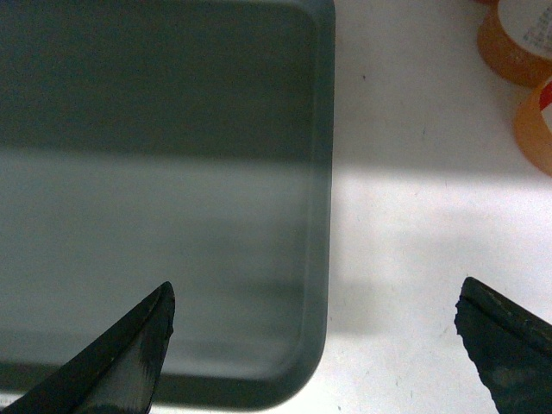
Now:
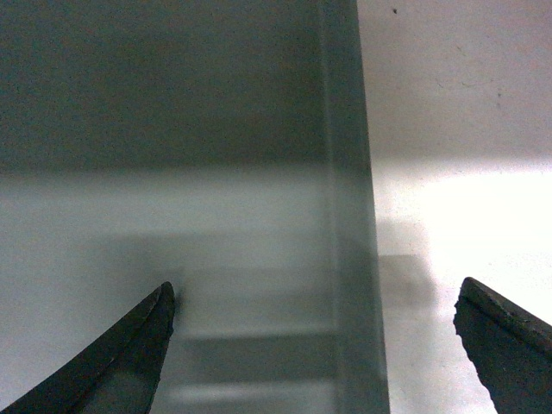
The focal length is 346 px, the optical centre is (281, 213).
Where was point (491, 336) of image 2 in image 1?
on the gripper
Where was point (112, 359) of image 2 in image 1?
on the gripper
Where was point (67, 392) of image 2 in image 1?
on the gripper
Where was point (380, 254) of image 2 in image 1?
[332, 226]
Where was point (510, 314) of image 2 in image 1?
on the gripper
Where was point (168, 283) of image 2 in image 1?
on the gripper
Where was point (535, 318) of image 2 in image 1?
on the gripper
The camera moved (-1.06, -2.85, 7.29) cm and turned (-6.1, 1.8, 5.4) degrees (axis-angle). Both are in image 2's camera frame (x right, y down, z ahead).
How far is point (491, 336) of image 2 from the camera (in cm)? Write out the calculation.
In image 1: it moves with the camera, so can't triangulate
Depth ≈ 8.4 cm
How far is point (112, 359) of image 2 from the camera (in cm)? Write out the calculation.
In image 1: it moves with the camera, so can't triangulate
Depth ≈ 7.0 cm
